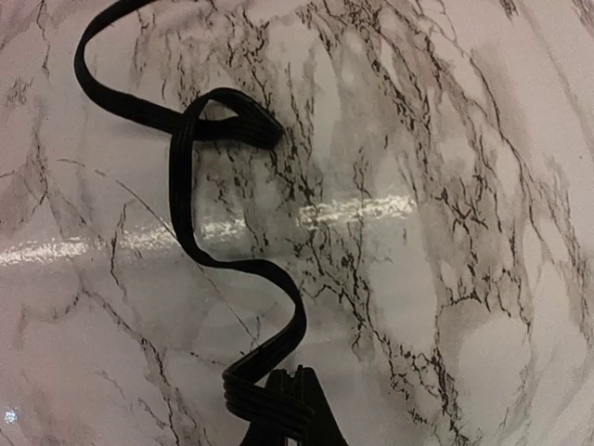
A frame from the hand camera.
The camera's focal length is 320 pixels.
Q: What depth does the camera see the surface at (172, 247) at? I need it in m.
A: About 0.103 metres from the camera.
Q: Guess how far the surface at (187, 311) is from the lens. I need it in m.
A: The depth is 0.103 metres.
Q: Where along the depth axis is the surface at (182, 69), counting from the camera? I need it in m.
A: The camera is 0.103 metres from the surface at (182, 69).
